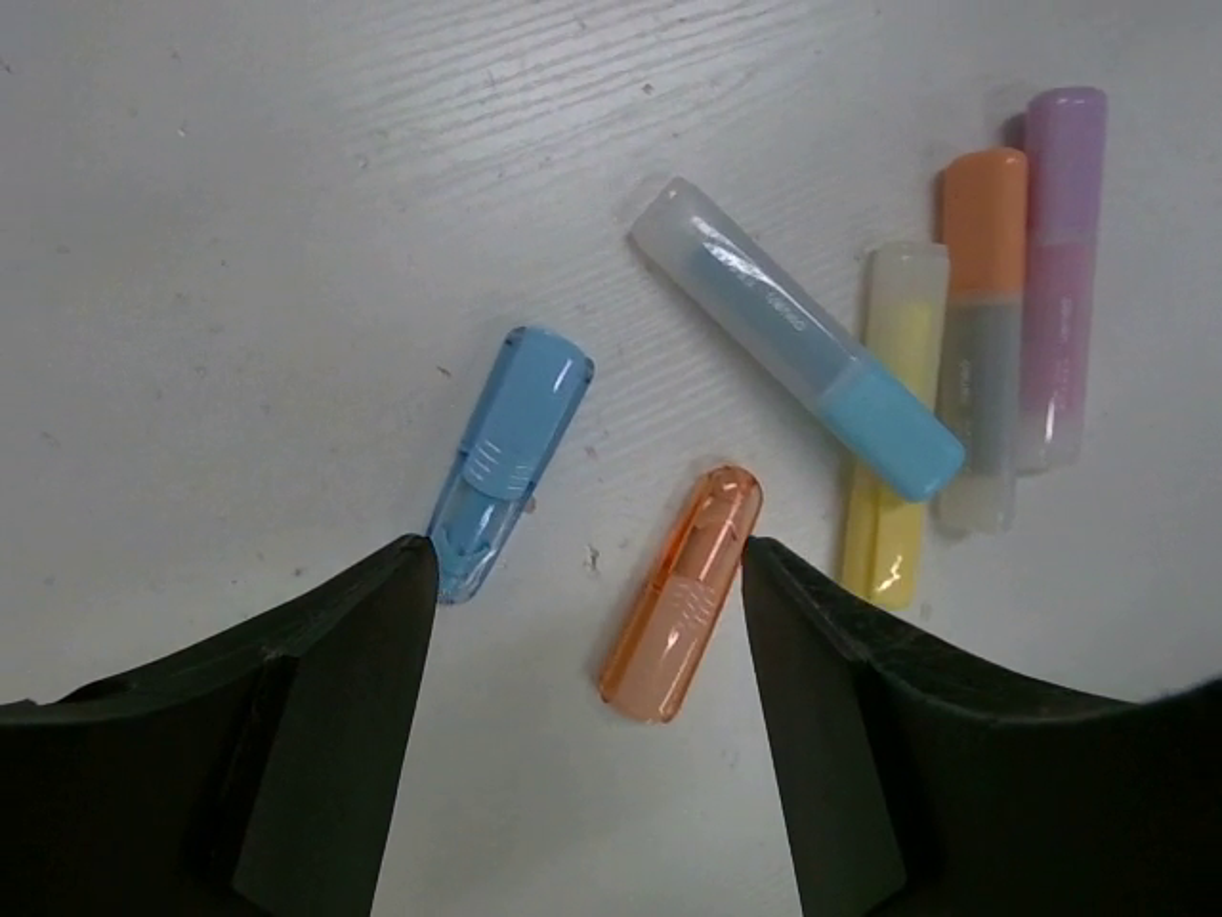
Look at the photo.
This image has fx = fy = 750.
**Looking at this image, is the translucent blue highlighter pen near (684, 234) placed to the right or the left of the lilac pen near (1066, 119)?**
left

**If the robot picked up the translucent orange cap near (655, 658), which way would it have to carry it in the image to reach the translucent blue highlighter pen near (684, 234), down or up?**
up

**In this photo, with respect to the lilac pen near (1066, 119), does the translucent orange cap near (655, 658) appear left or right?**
left

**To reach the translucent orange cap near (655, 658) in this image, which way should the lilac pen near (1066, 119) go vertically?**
down

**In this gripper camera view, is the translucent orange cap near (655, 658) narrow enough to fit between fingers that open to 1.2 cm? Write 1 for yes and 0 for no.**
0

